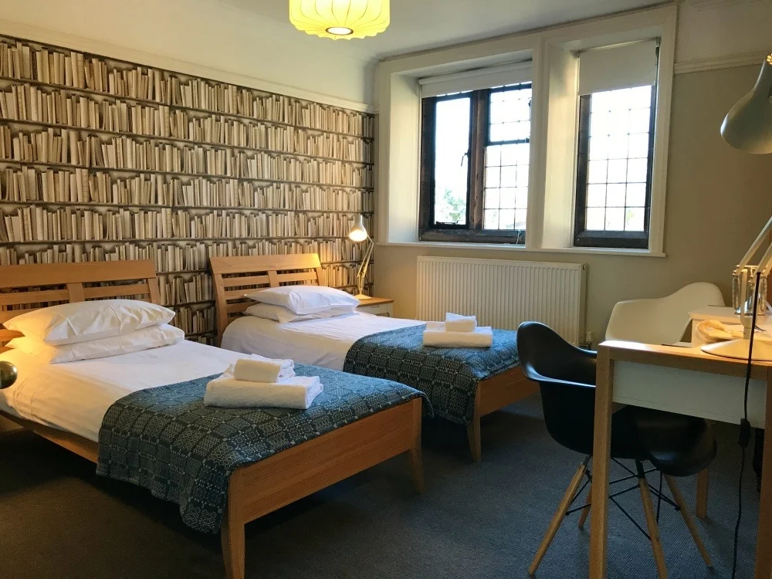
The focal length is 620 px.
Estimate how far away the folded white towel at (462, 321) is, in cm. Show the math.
Opposite edges: (444, 321), (477, 324)
Actual size ≈ 19.7 cm
Size in pixels = √((477 - 444)² + (324 - 321)²) = 33 px
Distance from the camera = focal length · actual size / size in pixels = 620 · 19.7 / 33 = 370.1 cm
